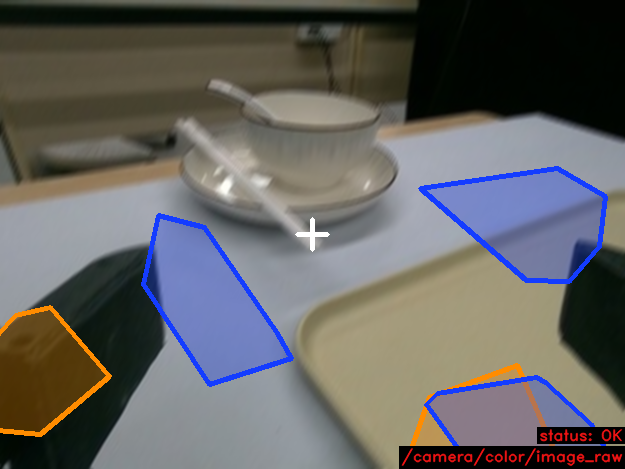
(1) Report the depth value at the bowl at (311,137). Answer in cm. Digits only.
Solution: 30.6
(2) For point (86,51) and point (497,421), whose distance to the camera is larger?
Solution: point (86,51)
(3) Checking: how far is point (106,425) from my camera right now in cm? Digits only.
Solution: 7.0
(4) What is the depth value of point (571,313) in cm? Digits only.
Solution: 8.9
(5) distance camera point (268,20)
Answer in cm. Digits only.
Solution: 114.9
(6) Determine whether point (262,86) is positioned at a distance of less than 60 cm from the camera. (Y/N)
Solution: N
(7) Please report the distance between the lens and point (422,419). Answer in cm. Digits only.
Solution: 18.4
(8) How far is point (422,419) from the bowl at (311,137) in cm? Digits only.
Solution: 20.0
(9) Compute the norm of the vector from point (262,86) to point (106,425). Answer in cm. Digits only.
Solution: 150.0
